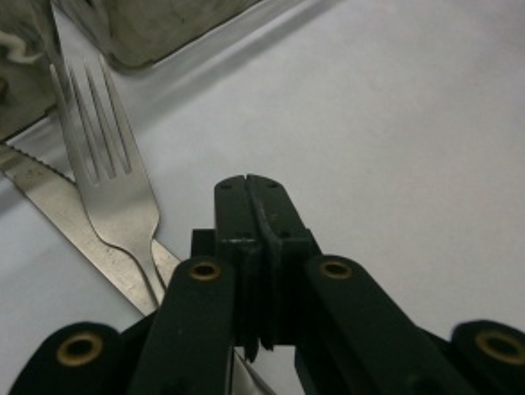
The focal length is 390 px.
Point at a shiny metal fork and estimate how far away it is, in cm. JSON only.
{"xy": [113, 183], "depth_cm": 13.9}
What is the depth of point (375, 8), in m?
0.205
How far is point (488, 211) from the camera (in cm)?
16.2
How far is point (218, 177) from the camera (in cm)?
14.9
